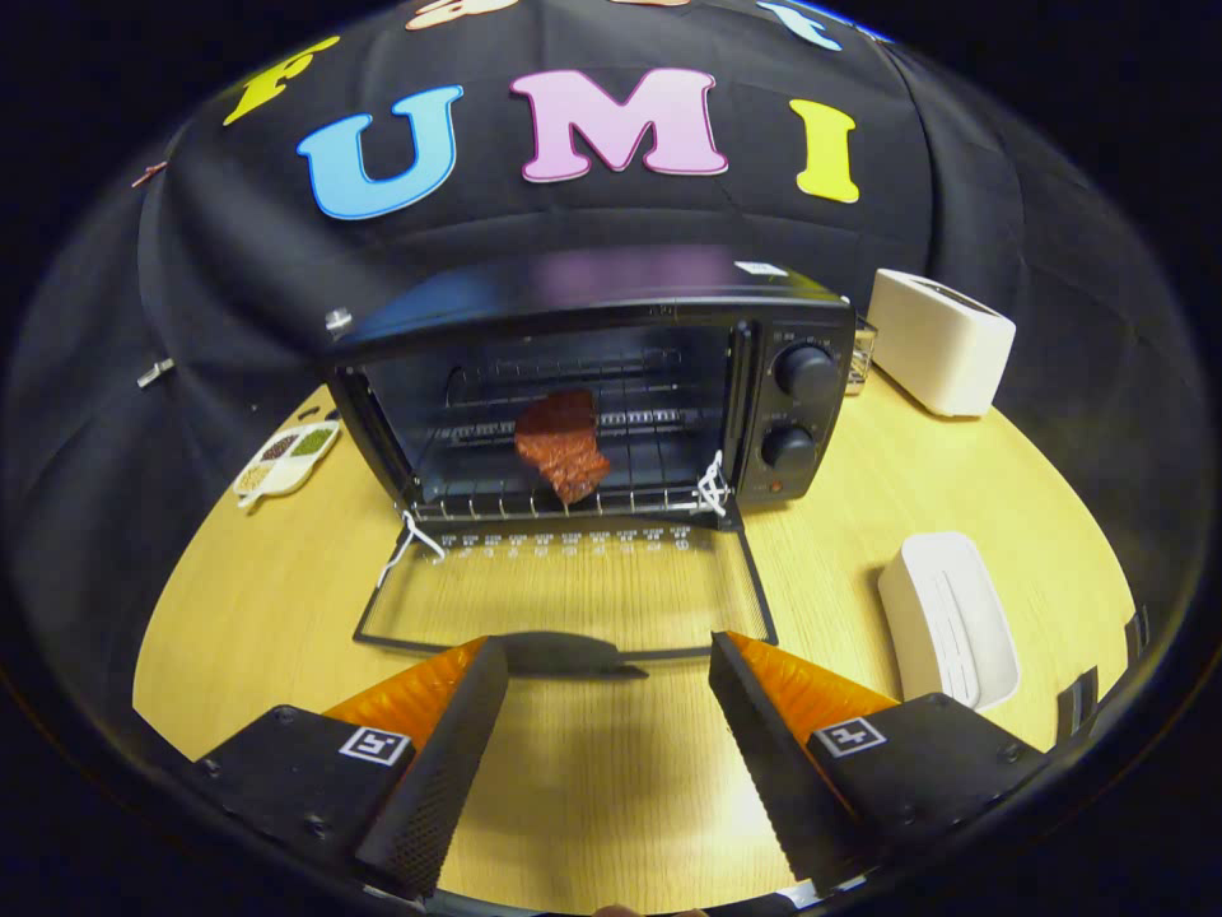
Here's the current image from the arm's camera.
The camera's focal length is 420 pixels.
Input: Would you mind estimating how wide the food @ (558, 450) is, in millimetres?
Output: About 49 mm.
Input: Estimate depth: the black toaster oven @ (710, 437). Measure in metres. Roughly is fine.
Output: About 0.30 m.
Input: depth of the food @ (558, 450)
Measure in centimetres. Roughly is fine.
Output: About 27 cm.
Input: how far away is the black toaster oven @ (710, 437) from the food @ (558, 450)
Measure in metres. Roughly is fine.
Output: About 0.11 m.
